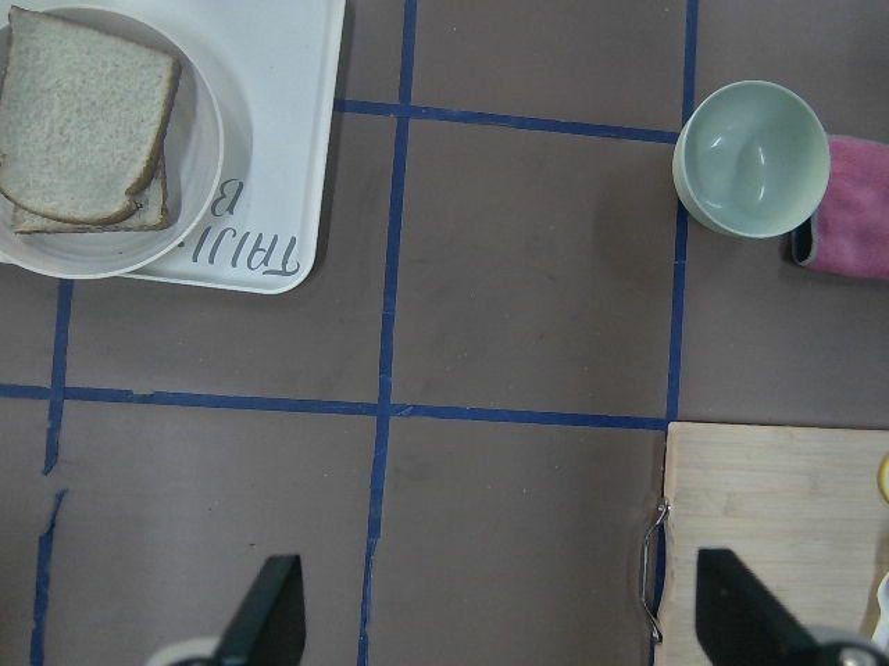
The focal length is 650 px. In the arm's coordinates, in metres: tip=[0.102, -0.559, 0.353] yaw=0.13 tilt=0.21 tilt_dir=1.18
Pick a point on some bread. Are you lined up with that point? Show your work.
Bread: at (88, 93)
Spot straight below the gripper: (418, 439)
Gap right in the image ~ -0.227 m
Gap up in the image ~ 0.249 m
Image right, in the arm's axes = (cos(yaw), sin(yaw)) = (cos(0.13), sin(0.13)) = (0.992, 0.130)
Image up, in the arm's axes = (-sin(yaw), cos(yaw)) = (-0.130, 0.992)
Move = gap right * image right + gap up * image up = -0.227 * (0.992, 0.130) + 0.249 * (-0.130, 0.992) = (-0.258, 0.217) m
Goal = tip + move = (0.102, -0.559) + (-0.258, 0.217) = (-0.156, -0.342) m
Distance to move = sqrt((-0.258)**2 + 0.217**2) = 0.337 m
Lined up (within 0.02 m)? 0.337 >= 0.02, so no
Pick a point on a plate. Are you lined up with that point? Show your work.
Plate: at (196, 135)
Spot straight below the gripper: (418, 439)
Gap right in the image ~ -0.166 m
Gap up in the image ~ 0.239 m
Image right, in the arm's axes = (cos(yaw), sin(yaw)) = (cos(0.13), sin(0.13)) = (0.992, 0.130)
Image up, in the arm's axes = (-sin(yaw), cos(yaw)) = (-0.130, 0.992)
Move = gap right * image right + gap up * image up = -0.166 * (0.992, 0.130) + 0.239 * (-0.130, 0.992) = (-0.196, 0.216) m
Goal = tip + move = (0.102, -0.559) + (-0.196, 0.216) = (-0.094, -0.343) m
Distance to move = sqrt((-0.196)**2 + 0.216**2) = 0.292 m
Lined up (within 0.02 m)? 0.292 >= 0.02, so no
